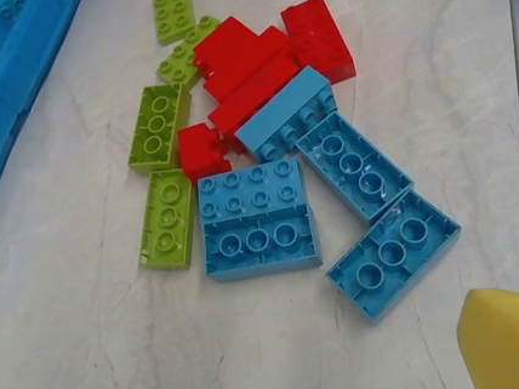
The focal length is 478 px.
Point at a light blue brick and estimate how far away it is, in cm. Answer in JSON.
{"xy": [259, 218], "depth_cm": 27.4}
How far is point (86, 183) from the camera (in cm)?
35.6
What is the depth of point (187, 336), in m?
0.276
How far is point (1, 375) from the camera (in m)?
0.307
